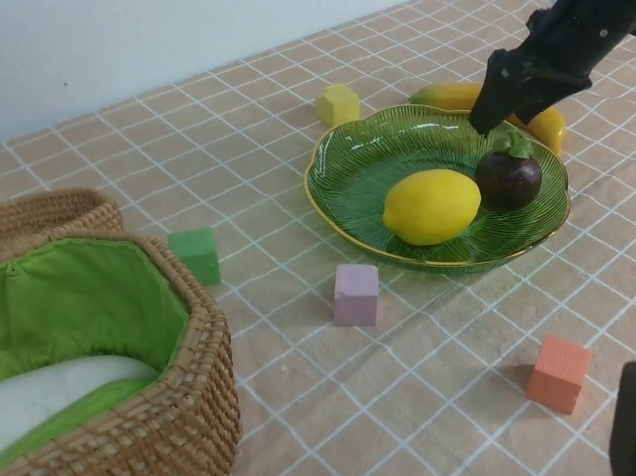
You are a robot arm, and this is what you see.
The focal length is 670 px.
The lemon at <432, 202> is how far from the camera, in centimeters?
57.5 cm
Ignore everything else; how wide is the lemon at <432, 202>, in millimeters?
88 mm
